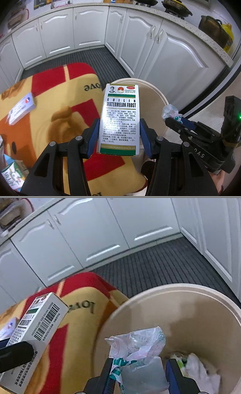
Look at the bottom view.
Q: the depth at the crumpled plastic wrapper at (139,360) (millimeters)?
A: Roughly 103mm.
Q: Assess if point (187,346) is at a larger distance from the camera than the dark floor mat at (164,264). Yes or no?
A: No.
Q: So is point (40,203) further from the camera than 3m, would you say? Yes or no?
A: No.
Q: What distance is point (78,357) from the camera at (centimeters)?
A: Roughly 22.1cm.
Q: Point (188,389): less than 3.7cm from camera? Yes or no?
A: No.
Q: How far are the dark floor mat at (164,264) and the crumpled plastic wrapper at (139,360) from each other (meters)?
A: Roughly 1.169m.
